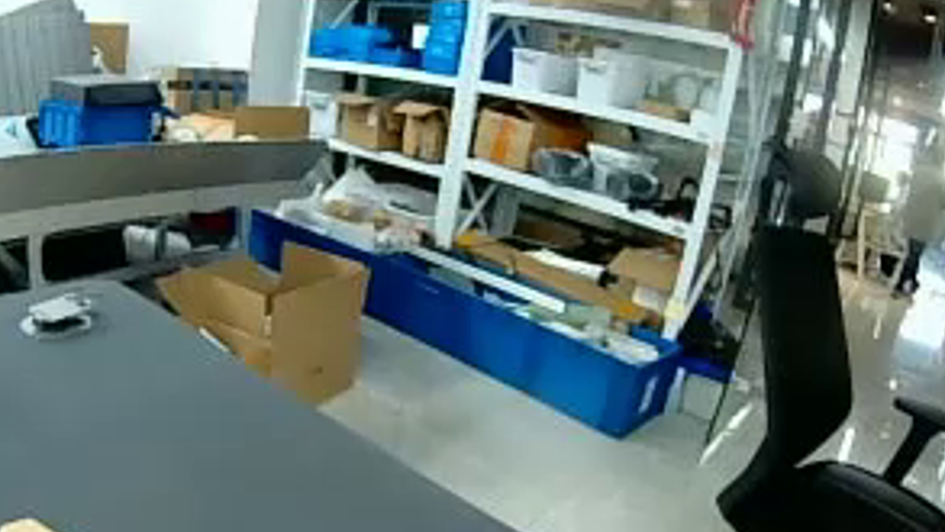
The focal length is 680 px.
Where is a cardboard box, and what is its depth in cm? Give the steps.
Position in the image: (520, 130)
Endpoints: (480, 128), (577, 150)
Apparent size = √((577 - 480)² + (150 - 128)²) = 99 px
True size ≈ 42.6 cm
Distance from the camera = focal length × true size / apparent size = 680 × 42.6 / 99 = 292.6 cm
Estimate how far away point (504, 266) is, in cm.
284.6
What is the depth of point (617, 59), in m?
2.447
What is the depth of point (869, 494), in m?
0.930
